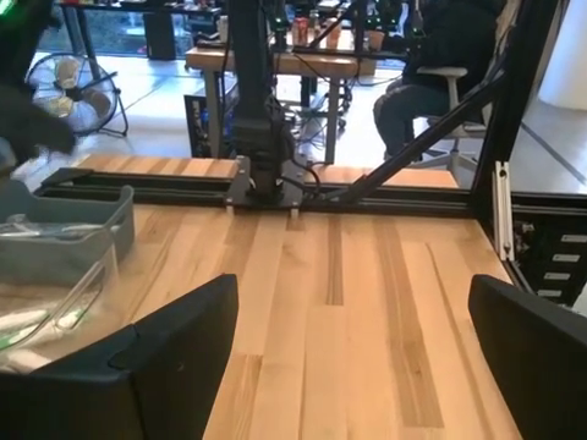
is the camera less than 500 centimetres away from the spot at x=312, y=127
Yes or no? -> yes
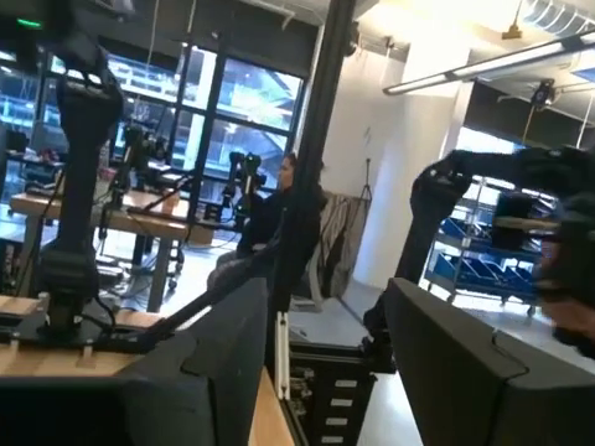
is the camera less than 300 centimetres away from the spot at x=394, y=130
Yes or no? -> no
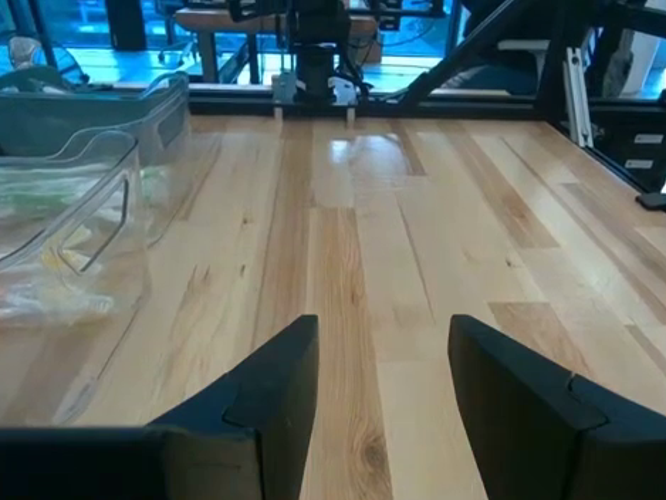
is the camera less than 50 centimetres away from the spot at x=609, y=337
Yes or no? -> yes
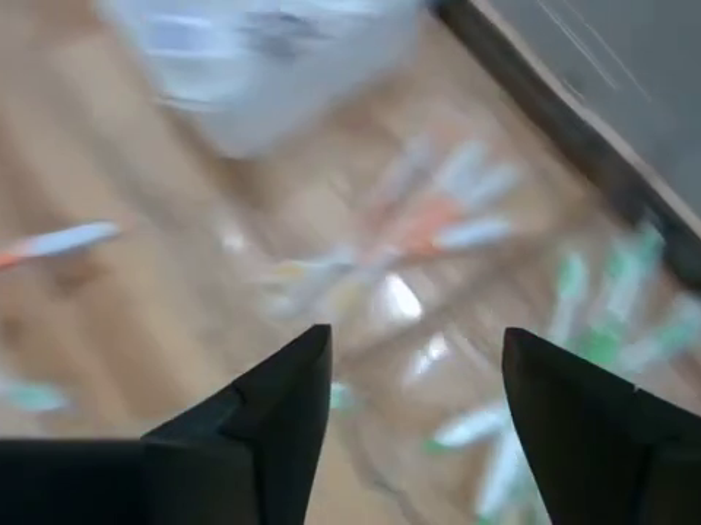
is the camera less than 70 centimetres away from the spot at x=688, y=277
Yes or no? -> yes
